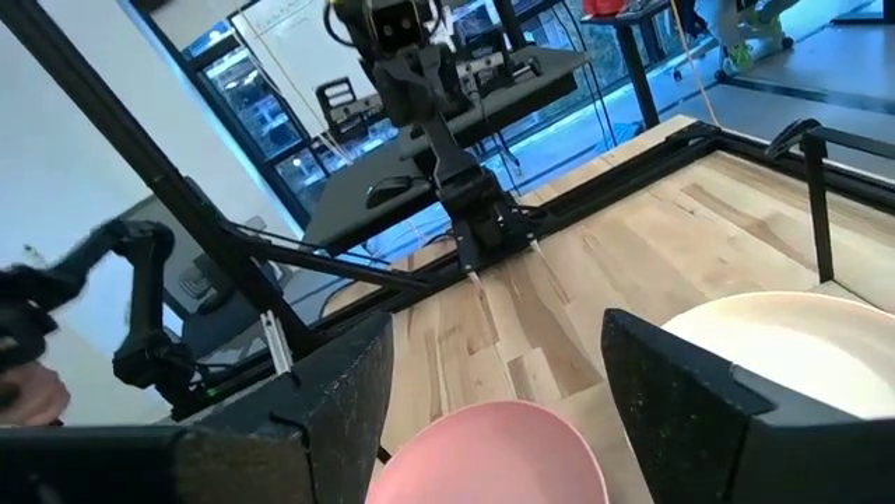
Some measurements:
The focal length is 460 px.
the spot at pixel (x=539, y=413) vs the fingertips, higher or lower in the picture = Lower.
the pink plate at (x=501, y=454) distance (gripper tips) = 10.8 inches.
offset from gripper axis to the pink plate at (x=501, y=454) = Right: 0.9 inches, down: 8.3 inches.
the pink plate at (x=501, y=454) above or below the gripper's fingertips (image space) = Below.
